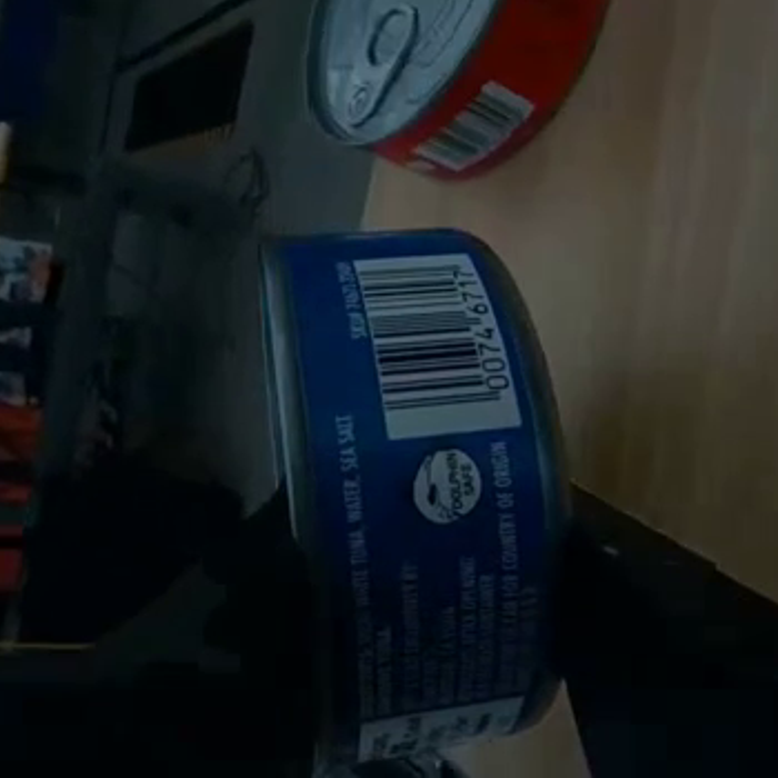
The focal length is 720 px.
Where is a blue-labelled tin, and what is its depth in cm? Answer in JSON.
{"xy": [427, 490], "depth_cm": 8.2}
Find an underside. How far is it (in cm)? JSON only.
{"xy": [550, 647], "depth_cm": 8.9}
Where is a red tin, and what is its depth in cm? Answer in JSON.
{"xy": [439, 70], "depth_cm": 16.5}
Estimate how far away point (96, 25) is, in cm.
339.4
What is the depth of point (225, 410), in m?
2.064
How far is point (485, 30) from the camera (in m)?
0.155
